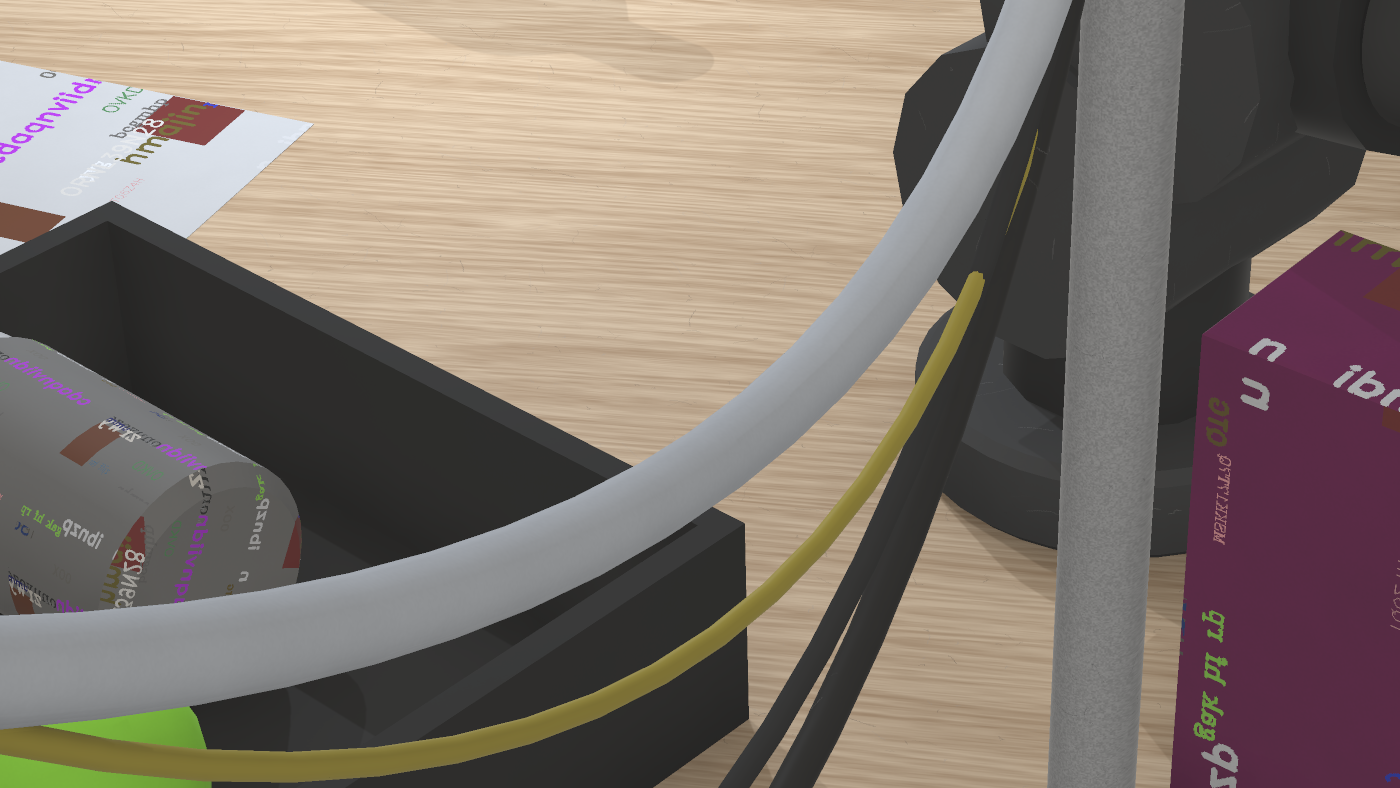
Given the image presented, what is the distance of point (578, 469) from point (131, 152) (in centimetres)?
40.0

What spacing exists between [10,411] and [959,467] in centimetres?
31.2

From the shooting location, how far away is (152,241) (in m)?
1.12

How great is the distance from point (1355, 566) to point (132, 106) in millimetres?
657

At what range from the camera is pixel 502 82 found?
1.37 m

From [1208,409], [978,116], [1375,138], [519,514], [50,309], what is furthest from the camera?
[50,309]

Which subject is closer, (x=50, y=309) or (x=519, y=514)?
(x=519, y=514)

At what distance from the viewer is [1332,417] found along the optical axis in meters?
0.86

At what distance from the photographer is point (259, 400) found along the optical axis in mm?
1113

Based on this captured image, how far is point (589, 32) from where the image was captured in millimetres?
1408

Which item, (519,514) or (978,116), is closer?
(978,116)

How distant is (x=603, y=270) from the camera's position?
1241 mm

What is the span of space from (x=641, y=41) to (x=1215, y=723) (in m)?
0.55

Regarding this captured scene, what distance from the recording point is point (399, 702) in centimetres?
101.9

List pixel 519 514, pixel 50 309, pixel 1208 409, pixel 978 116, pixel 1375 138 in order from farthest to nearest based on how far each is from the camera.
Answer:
pixel 50 309 > pixel 519 514 > pixel 1375 138 > pixel 1208 409 > pixel 978 116

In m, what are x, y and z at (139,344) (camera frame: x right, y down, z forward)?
(-0.199, -0.018, 1.153)

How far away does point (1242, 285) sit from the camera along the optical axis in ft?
3.53

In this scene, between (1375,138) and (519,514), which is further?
(519,514)

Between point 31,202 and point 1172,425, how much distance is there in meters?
0.48

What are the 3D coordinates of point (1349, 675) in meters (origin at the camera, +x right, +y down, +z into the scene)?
(0.180, 0.078, 0.900)

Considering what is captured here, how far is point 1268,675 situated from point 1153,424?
191mm

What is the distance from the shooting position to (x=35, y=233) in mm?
1275

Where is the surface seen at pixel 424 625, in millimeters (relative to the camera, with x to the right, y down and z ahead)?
(-37, 31, 437)
